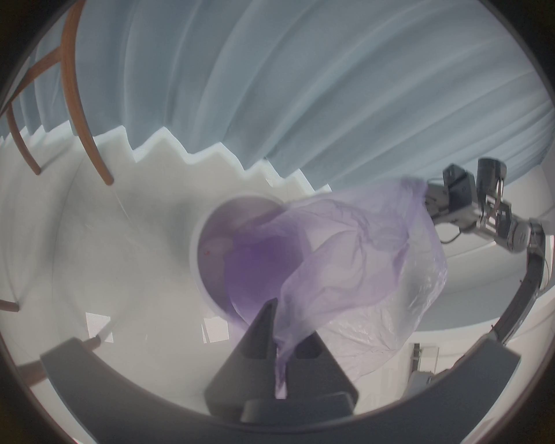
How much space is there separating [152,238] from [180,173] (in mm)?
216

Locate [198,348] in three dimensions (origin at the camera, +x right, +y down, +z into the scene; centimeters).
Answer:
(-20.1, 32.2, 28.5)

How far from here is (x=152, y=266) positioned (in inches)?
11.86

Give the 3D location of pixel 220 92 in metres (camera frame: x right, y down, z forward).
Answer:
(-0.134, -0.305, 0.271)

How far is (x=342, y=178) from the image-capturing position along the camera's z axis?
0.70 m

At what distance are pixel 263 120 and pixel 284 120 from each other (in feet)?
0.20

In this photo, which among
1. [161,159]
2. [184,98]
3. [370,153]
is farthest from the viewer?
[370,153]

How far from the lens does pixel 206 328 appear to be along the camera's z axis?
0.32 m

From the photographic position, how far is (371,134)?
43.9 cm

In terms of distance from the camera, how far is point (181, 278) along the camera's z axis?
0.34m

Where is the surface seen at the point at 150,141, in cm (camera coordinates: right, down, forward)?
(-41.7, -26.7, 36.3)

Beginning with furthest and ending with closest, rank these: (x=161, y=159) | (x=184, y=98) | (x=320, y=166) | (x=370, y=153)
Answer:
(x=320, y=166) > (x=370, y=153) > (x=161, y=159) > (x=184, y=98)

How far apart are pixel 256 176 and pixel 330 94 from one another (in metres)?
0.39

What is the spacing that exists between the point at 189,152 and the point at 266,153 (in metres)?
0.27

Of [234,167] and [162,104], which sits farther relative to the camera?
[234,167]

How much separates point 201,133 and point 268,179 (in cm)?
31.9

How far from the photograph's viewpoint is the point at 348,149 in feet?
1.68

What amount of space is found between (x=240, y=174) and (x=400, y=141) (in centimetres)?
60.7

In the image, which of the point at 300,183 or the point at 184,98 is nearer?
the point at 184,98

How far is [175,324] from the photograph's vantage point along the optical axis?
280 millimetres

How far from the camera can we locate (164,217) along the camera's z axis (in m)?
0.35

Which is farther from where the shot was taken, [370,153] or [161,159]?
[370,153]

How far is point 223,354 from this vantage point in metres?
0.31
